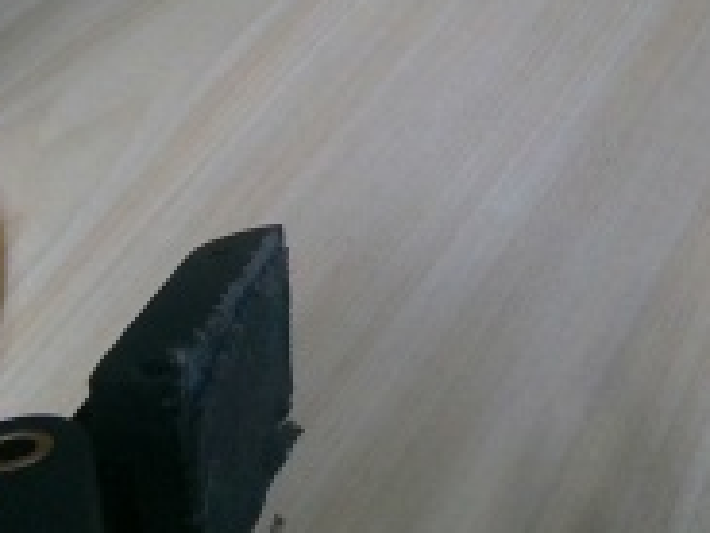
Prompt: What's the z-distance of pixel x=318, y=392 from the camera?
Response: Around 6 in.

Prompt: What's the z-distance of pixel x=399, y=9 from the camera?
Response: Around 9 in.

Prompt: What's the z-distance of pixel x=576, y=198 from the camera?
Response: Around 7 in.

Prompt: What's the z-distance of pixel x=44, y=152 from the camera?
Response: Around 8 in.

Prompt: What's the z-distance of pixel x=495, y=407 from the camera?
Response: Around 6 in.

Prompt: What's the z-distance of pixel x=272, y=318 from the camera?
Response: Around 4 in.

